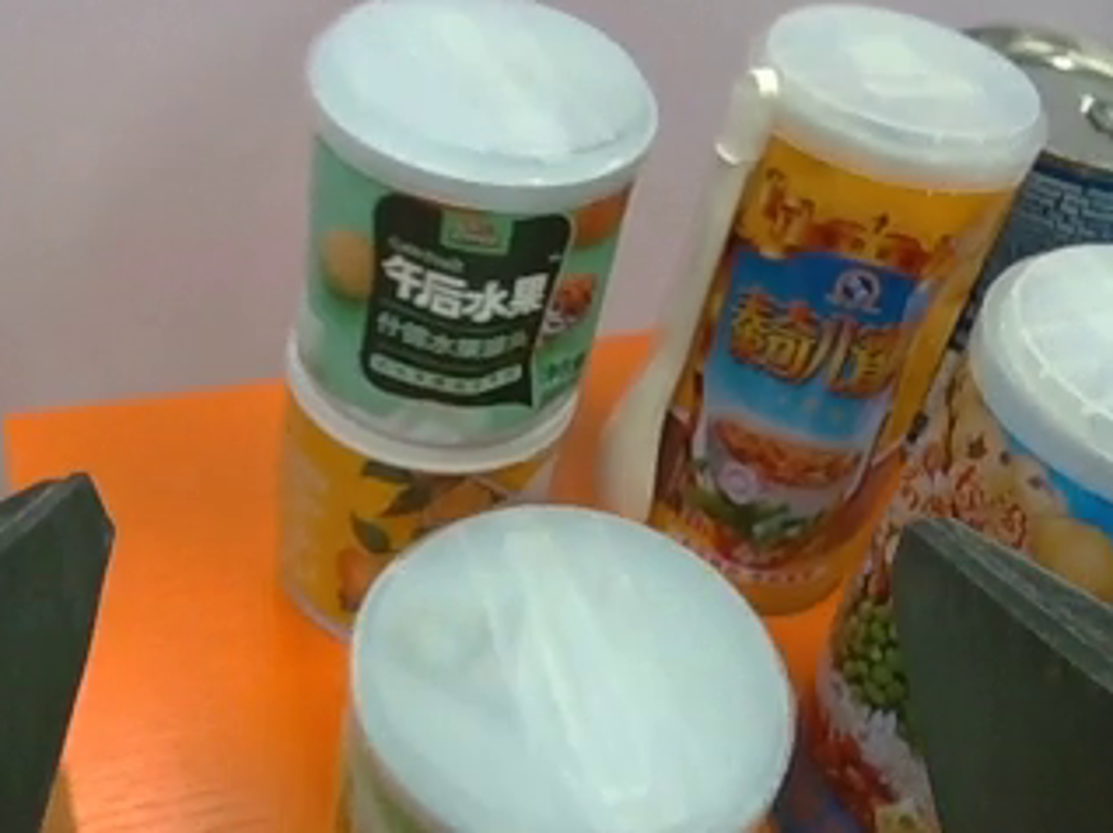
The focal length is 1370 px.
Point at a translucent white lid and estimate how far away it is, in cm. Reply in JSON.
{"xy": [568, 691], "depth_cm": 22.4}
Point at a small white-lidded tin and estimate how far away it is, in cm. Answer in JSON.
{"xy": [484, 120], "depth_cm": 25.1}
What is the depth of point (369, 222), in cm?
25.6
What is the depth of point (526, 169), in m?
0.247
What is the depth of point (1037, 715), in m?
0.109
